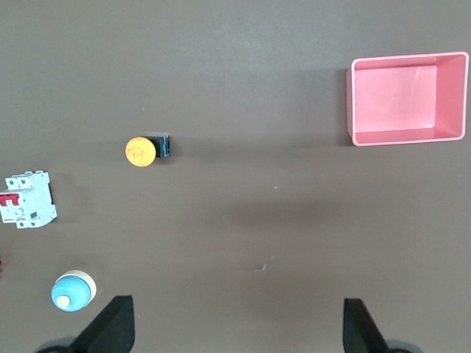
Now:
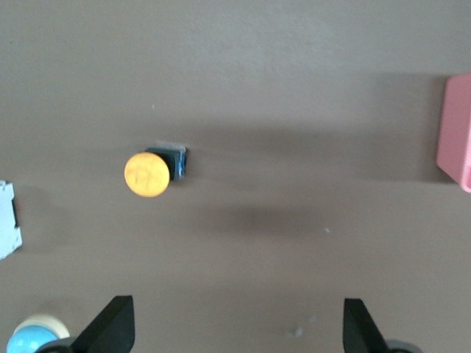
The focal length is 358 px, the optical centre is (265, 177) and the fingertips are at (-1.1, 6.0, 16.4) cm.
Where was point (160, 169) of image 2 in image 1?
[149, 147]
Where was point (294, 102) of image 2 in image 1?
[241, 97]
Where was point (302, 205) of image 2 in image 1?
[255, 170]
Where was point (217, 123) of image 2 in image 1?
[188, 116]
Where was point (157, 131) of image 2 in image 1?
[146, 125]
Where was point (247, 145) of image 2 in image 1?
[210, 130]
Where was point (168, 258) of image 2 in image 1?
[162, 218]
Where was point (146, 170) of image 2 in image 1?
[139, 148]
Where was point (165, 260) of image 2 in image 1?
[160, 220]
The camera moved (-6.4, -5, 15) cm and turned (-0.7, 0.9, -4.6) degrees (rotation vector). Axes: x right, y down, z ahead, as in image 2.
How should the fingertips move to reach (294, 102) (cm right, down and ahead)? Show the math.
Same point in image 1: (241, 97)
Lens distortion: small
Corrected for the turn = (241, 97) rotated by (0.7, -0.9, 4.6) degrees = (242, 90)
Parallax in x = 242 - 294 = -52 px
Pixels from centre = 242 - 265 = -23 px
Depth = (focal length * move right - pixels from centre * move ahead) / parallax = (358 * (-6.4) - (-23) * 15) / (-52) = (-2291.2 - (-345)) / (-52) = -1946.2 / (-52) = 37.4 cm
Right of the camera = (x - centre x) * depth / focal length = (294 - 265) * 37.4 / 358 = 3.0 cm
Down from the camera = (y - centre y) * depth / focal length = (102 - 177) * 37.4 / 358 = -7.8 cm
From the fingertips = (right, down, depth) - fingertips = (3.0, -7.8, 37.4) - (-1.1, 6.0, 16.4) = (4.1, -13.8, 21.0) cm
Between the fingers? no
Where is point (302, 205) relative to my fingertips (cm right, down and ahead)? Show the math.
Same point in image 1: (255, 170)
Lens distortion: small
Corrected for the turn = (255, 170) rotated by (0.7, -0.9, 4.6) degrees = (250, 165)
Parallax in x = 250 - 302 = -52 px
Pixels from centre = 250 - 265 = -15 px
Depth = (focal length * move right - pixels from centre * move ahead) / parallax = (358 * (-6.4) - (-15) * 15) / (-52) = (-2291.2 - (-225)) / (-52) = -2066.2 / (-52) = 39.7 cm
Right of the camera = (x - centre x) * depth / focal length = (302 - 265) * 39.7 / 358 = 4.1 cm
Down from the camera = (y - centre y) * depth / focal length = (205 - 177) * 39.7 / 358 = 3.1 cm
From the fingertips = (right, down, depth) - fingertips = (4.1, 3.1, 39.7) - (-1.1, 6.0, 16.4) = (5.2, -2.9, 23.3) cm
Between the fingers? no
